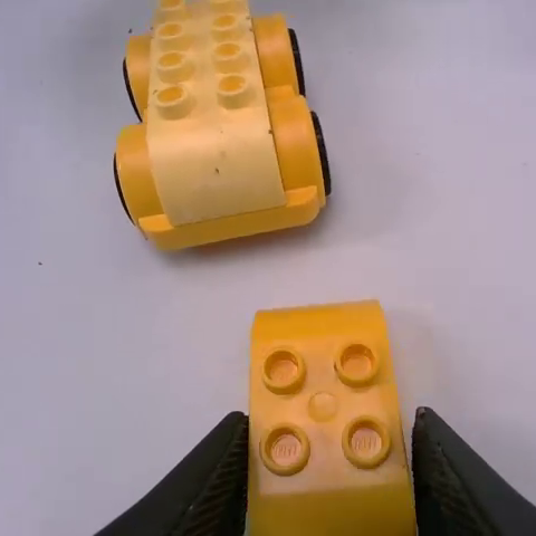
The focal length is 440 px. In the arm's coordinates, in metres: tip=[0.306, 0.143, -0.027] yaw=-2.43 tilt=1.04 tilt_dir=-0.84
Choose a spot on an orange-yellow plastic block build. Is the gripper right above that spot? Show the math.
Orange-yellow plastic block build: at (329, 475)
Where the gripper would land: (330, 433)
Offset right in the image ~ 0.001 m
Offset up in the image ~ -0.010 m
Image right, in the arm's axes = (cos(yaw), sin(yaw)) = (cos(-2.43), sin(-2.43)) = (-0.757, -0.653)
Image up, in the arm's axes = (-sin(yaw), cos(yaw)) = (0.653, -0.757)
Move = offset right * image right + offset up * image up = 0.001 * (-0.757, -0.653) + (-0.010) * (0.653, -0.757) = (-0.007, 0.007) m
New position = tip + move = (0.306, 0.143) + (-0.007, 0.007) = (0.299, 0.150) m
Length of the move = sqrt((-0.007)**2 + 0.007**2) = 0.010 m
Lined up (within 0.02 m)? 0.010 < 0.02, so yes
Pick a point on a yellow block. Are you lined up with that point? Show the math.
Yellow block: at (210, 142)
Where the gripper would land: (330, 433)
Offset right in the image ~ -0.028 m
Offset up in the image ~ 0.065 m
Image right, in the arm's axes = (cos(yaw), sin(yaw)) = (cos(-2.43), sin(-2.43)) = (-0.757, -0.653)
Image up, in the arm's axes = (-sin(yaw), cos(yaw)) = (0.653, -0.757)
Move = offset right * image right + offset up * image up = -0.028 * (-0.757, -0.653) + 0.065 * (0.653, -0.757) = (0.064, -0.031) m
New position = tip + move = (0.306, 0.143) + (0.064, -0.031) = (0.370, 0.112) m
Length of the move = sqrt(0.064**2 + (-0.031)**2) = 0.071 m
Lined up (within 0.02 m)? 0.071 >= 0.02, so no
